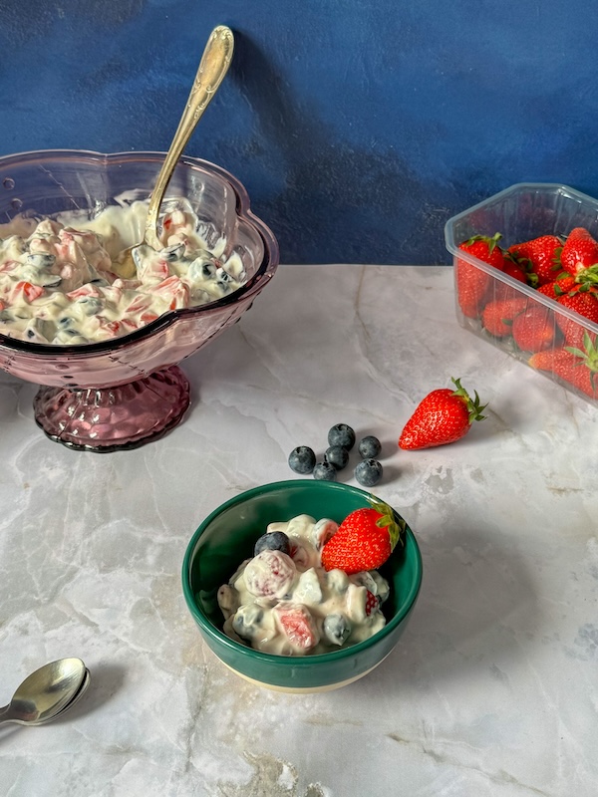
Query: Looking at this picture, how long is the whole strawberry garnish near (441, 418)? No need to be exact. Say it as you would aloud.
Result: five centimetres
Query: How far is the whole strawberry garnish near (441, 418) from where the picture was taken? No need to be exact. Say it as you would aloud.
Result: seventy-five centimetres
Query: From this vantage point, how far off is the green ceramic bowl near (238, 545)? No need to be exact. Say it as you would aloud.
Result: sixty-six centimetres
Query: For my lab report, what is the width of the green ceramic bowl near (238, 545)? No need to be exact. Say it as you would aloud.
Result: eleven centimetres
